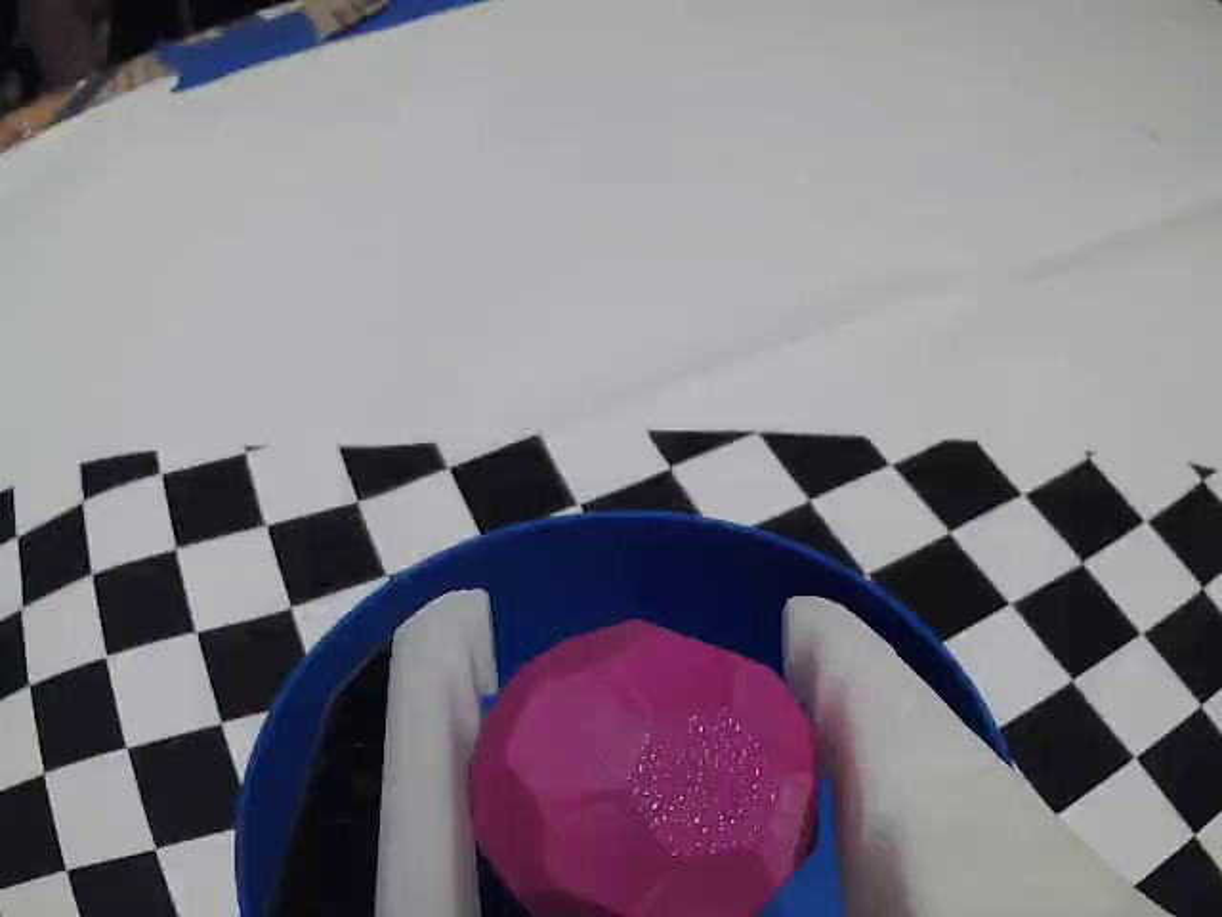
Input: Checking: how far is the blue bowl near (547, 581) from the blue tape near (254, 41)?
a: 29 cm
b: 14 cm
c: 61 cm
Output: a
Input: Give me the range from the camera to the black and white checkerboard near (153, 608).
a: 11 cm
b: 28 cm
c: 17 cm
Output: c
